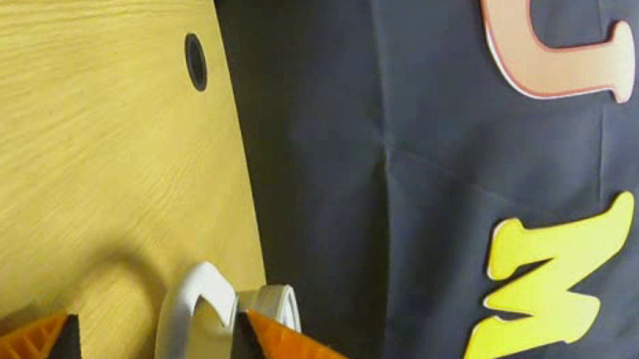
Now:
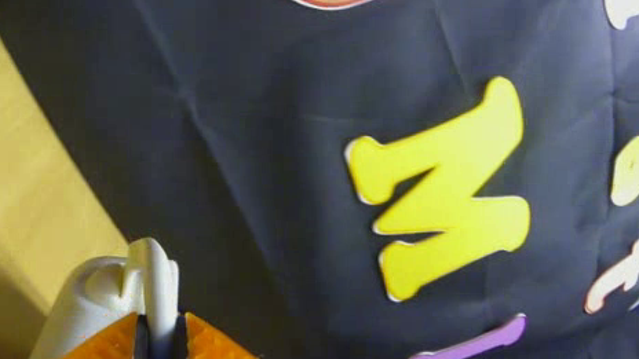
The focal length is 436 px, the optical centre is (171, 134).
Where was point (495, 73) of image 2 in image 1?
[625, 187]
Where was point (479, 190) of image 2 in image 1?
[573, 286]
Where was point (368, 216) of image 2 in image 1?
[485, 289]
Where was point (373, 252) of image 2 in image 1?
[472, 321]
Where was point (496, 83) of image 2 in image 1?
[623, 196]
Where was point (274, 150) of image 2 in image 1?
[441, 212]
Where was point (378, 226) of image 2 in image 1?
[488, 299]
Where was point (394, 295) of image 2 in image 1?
out of view
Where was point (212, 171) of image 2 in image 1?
[380, 219]
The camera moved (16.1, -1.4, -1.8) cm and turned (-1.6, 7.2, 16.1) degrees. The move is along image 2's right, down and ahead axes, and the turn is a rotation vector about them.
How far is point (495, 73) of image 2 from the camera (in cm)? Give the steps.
Match in image 1: (625, 187)
Lens distortion: too large to triangulate
Depth: about 45.5 cm
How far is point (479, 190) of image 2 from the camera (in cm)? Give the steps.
Match in image 1: (573, 286)
Lens distortion: too large to triangulate
Depth: about 51.2 cm
